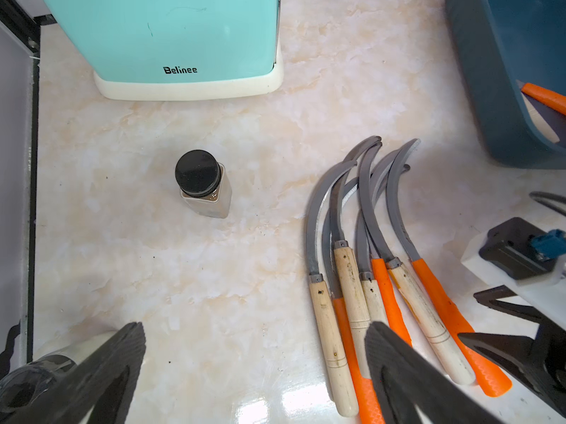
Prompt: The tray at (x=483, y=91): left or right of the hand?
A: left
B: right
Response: B

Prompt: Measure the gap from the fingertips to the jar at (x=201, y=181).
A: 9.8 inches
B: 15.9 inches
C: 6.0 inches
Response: C

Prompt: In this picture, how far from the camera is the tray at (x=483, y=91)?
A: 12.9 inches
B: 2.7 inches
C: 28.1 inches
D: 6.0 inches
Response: A

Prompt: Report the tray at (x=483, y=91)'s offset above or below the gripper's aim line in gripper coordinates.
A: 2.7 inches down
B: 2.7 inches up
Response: B

